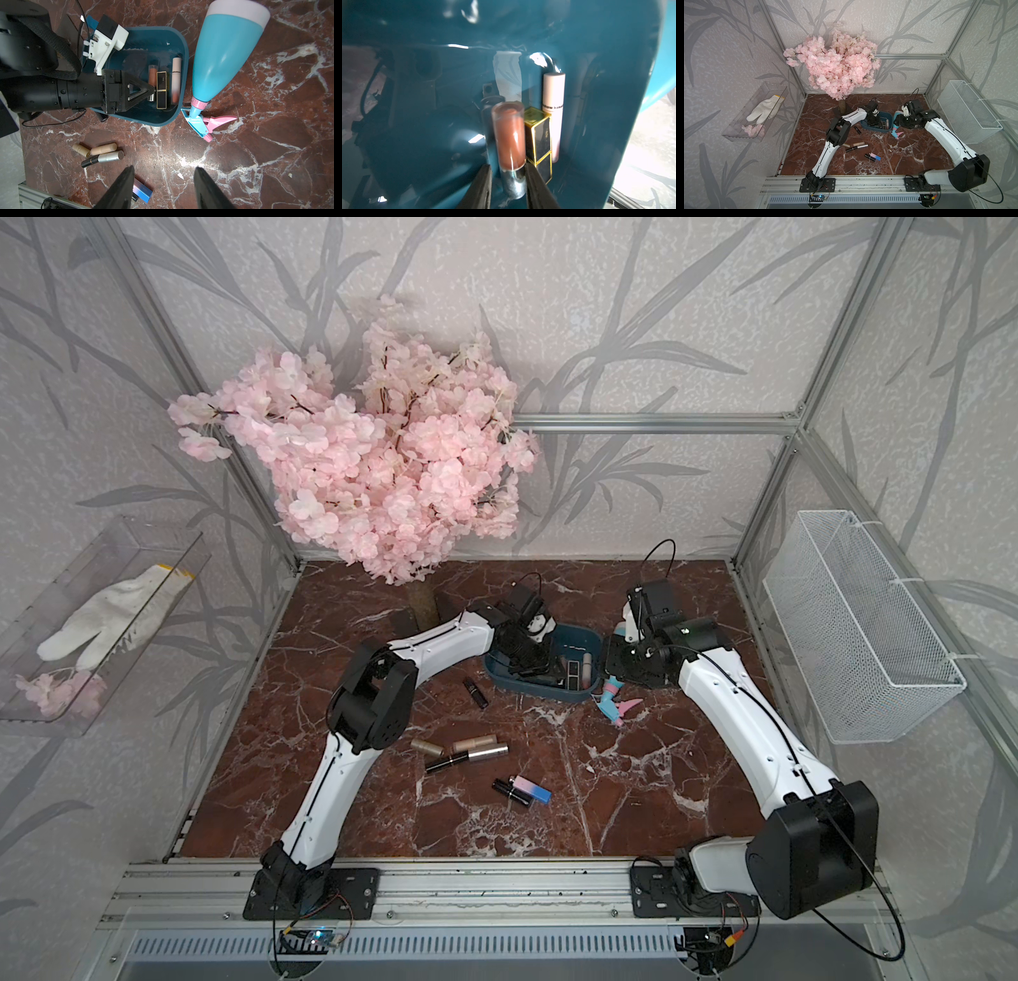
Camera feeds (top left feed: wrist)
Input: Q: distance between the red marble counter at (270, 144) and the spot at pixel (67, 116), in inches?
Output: 22.0 inches or so.
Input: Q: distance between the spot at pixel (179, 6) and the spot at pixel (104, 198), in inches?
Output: 12.5 inches or so.
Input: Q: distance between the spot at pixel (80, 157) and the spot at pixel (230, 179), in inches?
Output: 17.2 inches or so.
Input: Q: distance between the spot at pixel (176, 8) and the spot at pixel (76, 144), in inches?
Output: 17.9 inches or so.
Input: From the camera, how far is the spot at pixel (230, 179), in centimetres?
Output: I'd say 24.0 centimetres.
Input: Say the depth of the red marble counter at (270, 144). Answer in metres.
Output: Maybe 0.214 metres.
